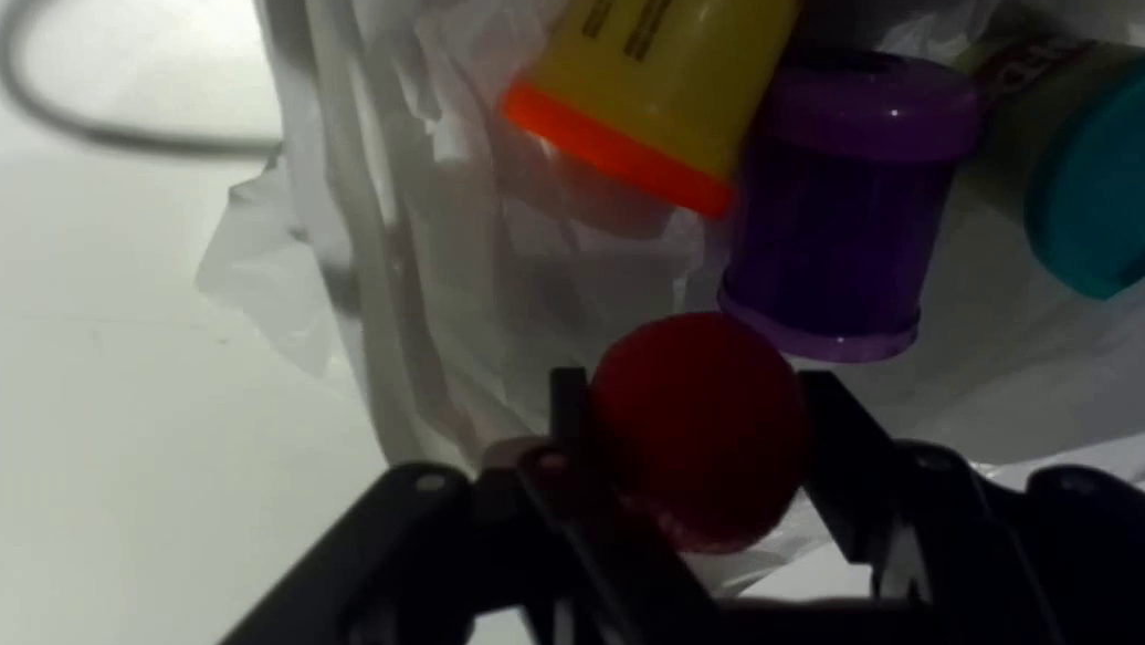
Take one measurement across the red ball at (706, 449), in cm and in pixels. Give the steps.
Actual size ≈ 4.3 cm
Edge pixels: (673, 317), (732, 551)
Size in pixels = √((732 − 673)² + (551 − 317)²) = 241 px
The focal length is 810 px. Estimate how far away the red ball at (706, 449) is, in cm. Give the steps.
Distance = focal length × actual size / size in pixels = 810 × 4.3 / 241 = 14.5 cm
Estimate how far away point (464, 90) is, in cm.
17.0
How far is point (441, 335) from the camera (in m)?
0.182
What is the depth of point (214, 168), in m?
0.188
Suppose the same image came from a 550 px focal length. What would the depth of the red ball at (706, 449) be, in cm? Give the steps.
Distance = focal length × actual size / size in pixels = 550 × 4.3 / 241 = 9.8 cm
